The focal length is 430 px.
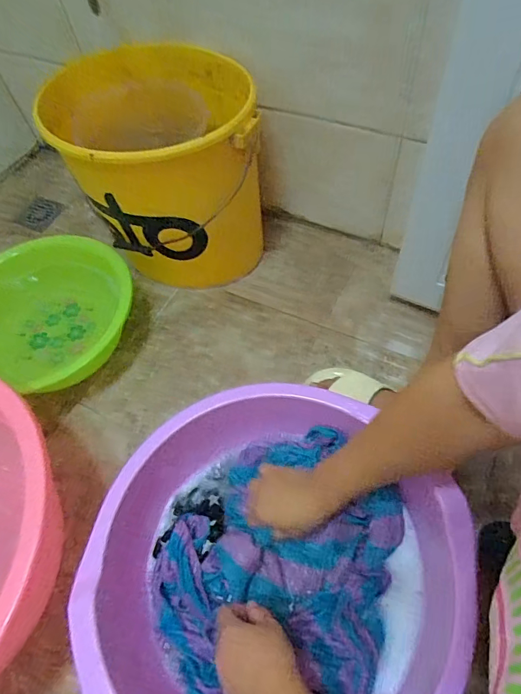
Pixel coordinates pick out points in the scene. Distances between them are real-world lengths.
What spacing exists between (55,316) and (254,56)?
21.82 inches

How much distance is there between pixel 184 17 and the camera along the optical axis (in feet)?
2.213

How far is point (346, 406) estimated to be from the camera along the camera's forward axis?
52.5 cm

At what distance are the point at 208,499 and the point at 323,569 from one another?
17.5 cm

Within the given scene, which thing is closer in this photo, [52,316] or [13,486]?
[13,486]

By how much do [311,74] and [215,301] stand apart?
0.403 metres

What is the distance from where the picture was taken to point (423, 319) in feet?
2.938

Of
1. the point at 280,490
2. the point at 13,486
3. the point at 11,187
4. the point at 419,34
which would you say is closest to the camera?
the point at 280,490

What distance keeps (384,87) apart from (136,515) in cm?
70.4

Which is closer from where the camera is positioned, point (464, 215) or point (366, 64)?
point (464, 215)

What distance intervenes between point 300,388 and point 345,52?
502 millimetres

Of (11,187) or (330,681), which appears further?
(11,187)

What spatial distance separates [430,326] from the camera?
866 mm

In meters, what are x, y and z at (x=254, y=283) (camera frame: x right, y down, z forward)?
(-0.012, -0.121, 0.828)

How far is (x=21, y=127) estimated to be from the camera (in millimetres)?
1051

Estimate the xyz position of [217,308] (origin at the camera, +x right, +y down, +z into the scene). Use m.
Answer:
(-0.081, -0.073, 0.815)

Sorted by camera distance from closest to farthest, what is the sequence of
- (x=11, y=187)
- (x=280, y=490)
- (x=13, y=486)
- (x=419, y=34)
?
(x=280, y=490) → (x=419, y=34) → (x=13, y=486) → (x=11, y=187)

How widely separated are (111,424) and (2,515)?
0.639 ft

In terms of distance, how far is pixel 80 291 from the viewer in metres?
0.808

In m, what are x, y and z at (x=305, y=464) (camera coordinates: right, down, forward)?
(0.061, 0.161, 0.592)

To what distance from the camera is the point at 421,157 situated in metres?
0.690

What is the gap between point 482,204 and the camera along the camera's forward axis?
43.0 cm

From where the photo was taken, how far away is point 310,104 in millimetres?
684
